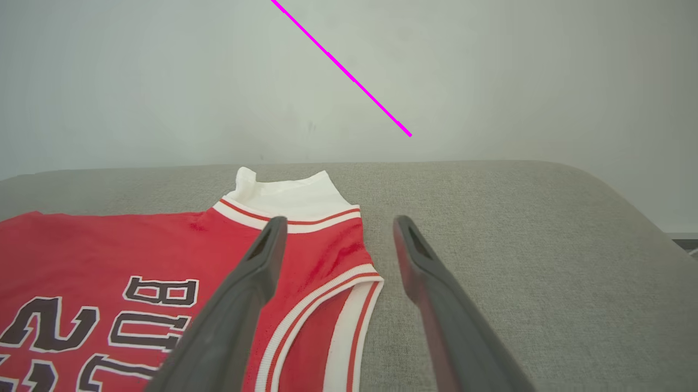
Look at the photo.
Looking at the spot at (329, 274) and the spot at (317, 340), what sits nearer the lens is the spot at (317, 340).
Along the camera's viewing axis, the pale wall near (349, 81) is 47.8 cm out.
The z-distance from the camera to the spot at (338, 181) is 34.1 cm.
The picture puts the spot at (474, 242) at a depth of 24.2 cm.
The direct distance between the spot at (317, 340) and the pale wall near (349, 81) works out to 42.7 cm.
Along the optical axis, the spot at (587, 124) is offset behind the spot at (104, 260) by 24.4 cm.
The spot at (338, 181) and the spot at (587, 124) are 49.5 cm apart.
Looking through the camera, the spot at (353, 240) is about 23.2 cm away.
